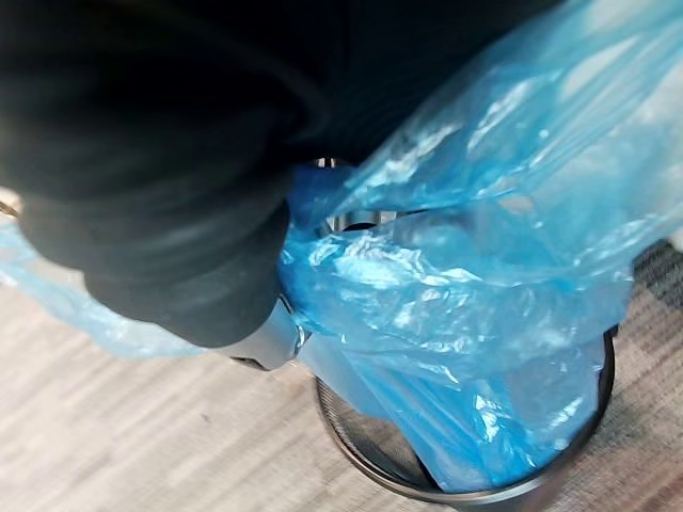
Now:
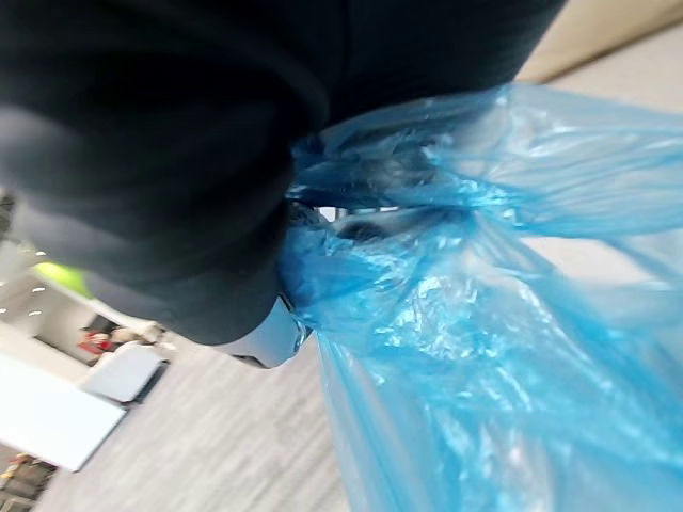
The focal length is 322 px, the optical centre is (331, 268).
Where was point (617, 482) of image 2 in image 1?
out of view
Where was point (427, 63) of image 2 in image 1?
on the gripper
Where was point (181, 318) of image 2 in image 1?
on the gripper
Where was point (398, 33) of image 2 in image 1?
on the gripper
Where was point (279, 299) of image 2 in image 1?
on the gripper
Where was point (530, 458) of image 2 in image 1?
out of view
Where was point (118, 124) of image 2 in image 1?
on the gripper
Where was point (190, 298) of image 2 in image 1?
on the gripper
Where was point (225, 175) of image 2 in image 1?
on the gripper
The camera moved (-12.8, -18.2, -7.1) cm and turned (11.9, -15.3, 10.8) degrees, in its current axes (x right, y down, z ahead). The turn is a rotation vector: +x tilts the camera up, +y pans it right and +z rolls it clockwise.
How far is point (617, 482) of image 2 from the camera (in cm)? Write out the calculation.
Match in image 1: out of view, so can't triangulate
Depth ≈ 14.3 cm
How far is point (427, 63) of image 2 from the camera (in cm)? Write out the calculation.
Match in image 1: it moves with the camera, so can't triangulate
Depth ≈ 8.1 cm
